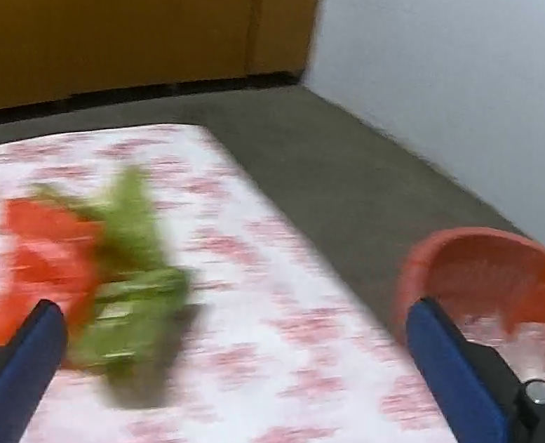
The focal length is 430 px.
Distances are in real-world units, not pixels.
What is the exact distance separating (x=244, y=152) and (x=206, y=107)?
39.2 cm

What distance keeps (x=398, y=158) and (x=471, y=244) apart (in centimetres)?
132.6

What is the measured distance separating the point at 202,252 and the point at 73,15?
1.41 m

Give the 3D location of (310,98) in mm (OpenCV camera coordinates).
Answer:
(189, -593, 2028)

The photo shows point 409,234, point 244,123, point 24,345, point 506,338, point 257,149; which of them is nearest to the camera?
point 24,345

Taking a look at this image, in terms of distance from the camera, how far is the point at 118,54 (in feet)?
4.92

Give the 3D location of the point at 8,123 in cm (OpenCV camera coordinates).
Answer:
(-100.0, -35.8, 138.4)

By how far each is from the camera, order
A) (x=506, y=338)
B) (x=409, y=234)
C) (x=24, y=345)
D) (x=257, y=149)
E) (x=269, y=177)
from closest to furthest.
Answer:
(x=24, y=345)
(x=506, y=338)
(x=409, y=234)
(x=269, y=177)
(x=257, y=149)

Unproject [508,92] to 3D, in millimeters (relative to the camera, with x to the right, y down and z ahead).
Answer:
(839, -431, 1298)

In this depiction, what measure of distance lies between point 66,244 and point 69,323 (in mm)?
40

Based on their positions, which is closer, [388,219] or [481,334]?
[481,334]

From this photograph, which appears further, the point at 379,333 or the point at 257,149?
the point at 257,149

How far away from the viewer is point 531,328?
40.0 centimetres

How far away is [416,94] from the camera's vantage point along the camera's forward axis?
5.341ft

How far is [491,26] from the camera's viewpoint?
4.170 feet

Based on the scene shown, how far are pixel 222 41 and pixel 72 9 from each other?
67.2 cm

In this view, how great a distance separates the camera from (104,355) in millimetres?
189

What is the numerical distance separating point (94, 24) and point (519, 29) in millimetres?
1525

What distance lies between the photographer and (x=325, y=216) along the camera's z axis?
1.27 m

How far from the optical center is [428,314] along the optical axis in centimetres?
10.5

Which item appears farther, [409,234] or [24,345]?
[409,234]

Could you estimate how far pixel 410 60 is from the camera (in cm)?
159.8

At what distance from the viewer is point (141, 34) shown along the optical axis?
4.927 ft
